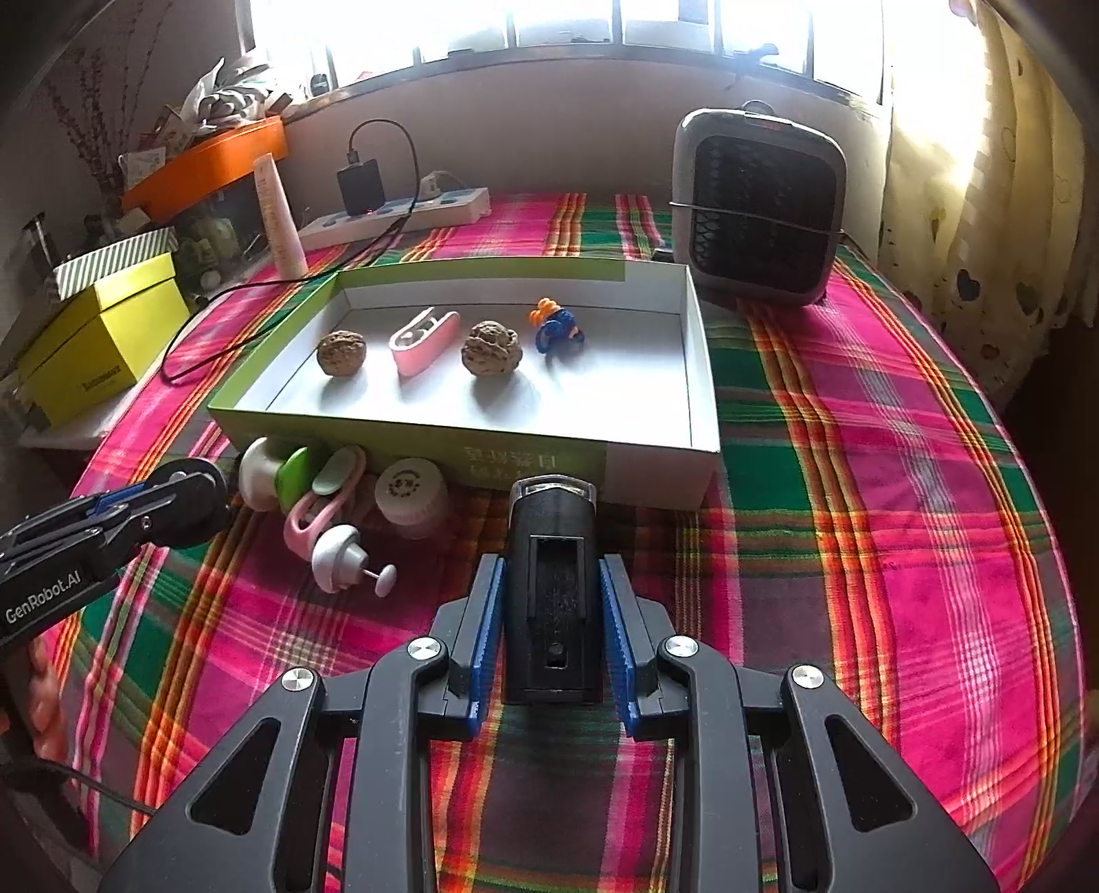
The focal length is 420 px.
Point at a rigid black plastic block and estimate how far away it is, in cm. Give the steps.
Pixel: (550, 584)
Opposite edges: (506, 590), (598, 590)
Size in pixels = 598 - 506 = 92 px
True size ≈ 2.4 cm
Depth = focal length * true size / size in pixels = 420 * 2.4 / 92 = 11.0 cm
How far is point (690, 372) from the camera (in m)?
0.197
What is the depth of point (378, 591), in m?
0.135
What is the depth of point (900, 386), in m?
0.197
